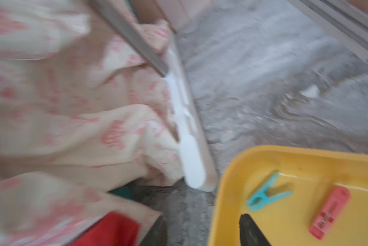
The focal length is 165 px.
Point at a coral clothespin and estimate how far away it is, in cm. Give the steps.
Location: (329, 212)
Edge pixels: (315, 237), (344, 187)
Size in the image = sqrt((344 - 315)^2 + (237 - 187)^2) = 58 px
True size ≈ 6.1 cm
Distance = focal length * true size / size in the image = 165 * 6.1 / 58 = 17.4 cm
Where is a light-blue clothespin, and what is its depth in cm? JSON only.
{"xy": [263, 195], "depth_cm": 21.4}
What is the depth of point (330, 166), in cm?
17.2
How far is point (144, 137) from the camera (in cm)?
27.0
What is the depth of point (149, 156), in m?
0.27
